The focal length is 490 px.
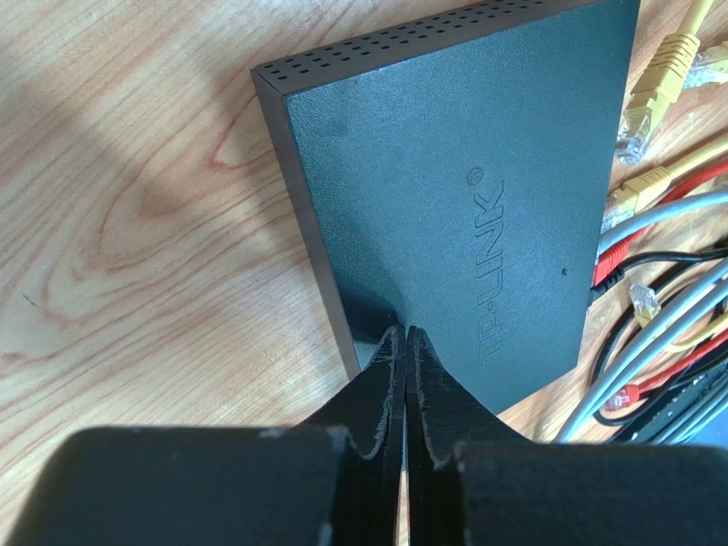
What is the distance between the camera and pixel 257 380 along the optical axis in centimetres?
17.3

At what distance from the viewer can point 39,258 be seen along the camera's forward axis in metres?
0.121

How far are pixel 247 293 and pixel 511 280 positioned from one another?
0.085 meters

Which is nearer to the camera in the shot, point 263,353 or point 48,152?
point 48,152

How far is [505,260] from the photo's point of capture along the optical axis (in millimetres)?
156

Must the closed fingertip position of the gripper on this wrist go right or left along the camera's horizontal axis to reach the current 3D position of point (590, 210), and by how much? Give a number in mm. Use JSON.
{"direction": "right", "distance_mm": 64}

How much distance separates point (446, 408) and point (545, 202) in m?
0.090

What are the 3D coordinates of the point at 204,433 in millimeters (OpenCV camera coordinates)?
(-11, 11, 34)

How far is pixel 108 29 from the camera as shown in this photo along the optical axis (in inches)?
4.03

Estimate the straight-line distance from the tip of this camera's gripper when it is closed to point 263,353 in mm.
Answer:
50

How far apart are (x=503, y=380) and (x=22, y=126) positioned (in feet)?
0.560

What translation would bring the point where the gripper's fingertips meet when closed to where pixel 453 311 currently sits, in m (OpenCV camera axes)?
(0.016, -0.008, 0.009)

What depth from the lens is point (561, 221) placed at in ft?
0.517

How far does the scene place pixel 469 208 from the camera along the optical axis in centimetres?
13.6

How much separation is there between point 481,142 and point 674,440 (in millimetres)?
458

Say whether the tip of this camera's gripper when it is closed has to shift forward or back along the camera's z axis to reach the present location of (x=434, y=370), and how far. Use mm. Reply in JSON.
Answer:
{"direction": "back", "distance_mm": 43}

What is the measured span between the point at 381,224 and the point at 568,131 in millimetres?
62

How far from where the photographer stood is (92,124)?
11.0 centimetres

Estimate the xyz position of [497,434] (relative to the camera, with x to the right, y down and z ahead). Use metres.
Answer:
(0.022, 0.026, 0.079)

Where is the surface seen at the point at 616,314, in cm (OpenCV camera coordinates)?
(14.4, 2.4, 26.7)

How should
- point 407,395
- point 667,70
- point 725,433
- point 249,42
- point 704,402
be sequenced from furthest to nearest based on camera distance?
point 725,433 → point 704,402 → point 667,70 → point 249,42 → point 407,395

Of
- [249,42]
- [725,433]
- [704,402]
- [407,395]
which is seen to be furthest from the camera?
[725,433]

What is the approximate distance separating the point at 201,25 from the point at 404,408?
0.090 meters

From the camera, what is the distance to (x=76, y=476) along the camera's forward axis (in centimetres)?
3.2

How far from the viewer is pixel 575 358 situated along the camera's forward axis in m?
0.215

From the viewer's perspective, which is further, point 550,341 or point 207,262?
point 550,341

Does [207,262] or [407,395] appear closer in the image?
[407,395]
